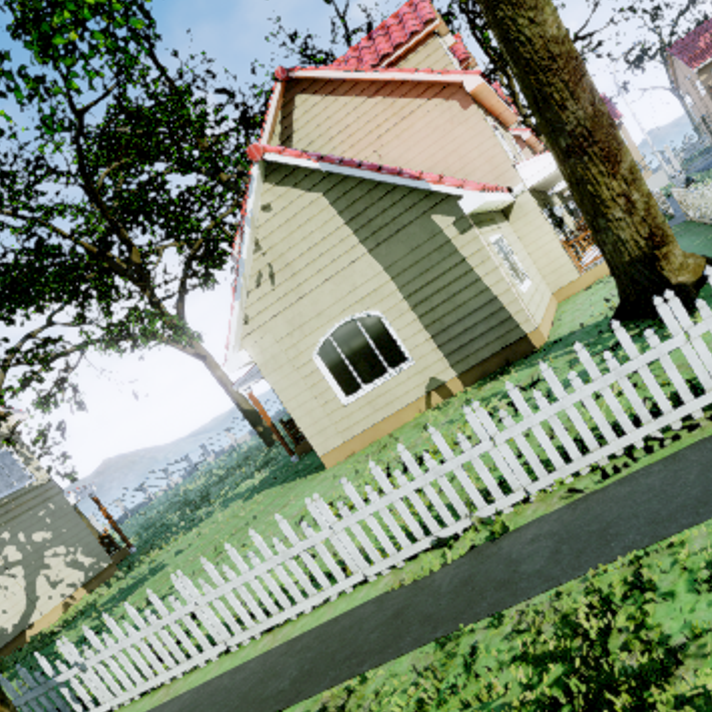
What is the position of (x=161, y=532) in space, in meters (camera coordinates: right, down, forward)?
(-7.70, 7.30, 28.35)

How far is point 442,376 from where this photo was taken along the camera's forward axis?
13.8 meters

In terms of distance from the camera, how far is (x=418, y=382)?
46.2 feet

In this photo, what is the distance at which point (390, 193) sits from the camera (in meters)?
13.3

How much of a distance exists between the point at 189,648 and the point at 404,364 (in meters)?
7.63

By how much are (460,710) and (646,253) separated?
737 cm

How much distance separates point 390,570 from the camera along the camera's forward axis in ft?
22.0

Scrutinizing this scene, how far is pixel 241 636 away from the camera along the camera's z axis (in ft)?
24.7

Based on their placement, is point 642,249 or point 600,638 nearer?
point 600,638

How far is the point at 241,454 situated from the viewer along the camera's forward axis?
4363cm

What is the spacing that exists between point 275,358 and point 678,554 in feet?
39.6

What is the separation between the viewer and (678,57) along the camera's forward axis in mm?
53083

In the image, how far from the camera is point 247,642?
7541 mm

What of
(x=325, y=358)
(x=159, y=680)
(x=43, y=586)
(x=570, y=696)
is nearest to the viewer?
(x=570, y=696)

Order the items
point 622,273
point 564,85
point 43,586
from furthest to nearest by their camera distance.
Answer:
point 43,586 > point 622,273 > point 564,85

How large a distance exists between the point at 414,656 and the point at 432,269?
31.5ft

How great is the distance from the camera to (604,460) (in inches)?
221

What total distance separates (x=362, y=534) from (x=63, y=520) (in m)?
19.7

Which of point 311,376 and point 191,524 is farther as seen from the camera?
point 191,524

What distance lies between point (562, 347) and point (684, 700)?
8907mm

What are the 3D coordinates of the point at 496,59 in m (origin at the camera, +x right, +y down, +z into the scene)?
(9.69, -20.02, 42.35)

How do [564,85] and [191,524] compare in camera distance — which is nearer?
[564,85]

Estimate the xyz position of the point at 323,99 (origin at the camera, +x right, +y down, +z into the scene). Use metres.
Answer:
(-0.73, -7.18, 18.42)
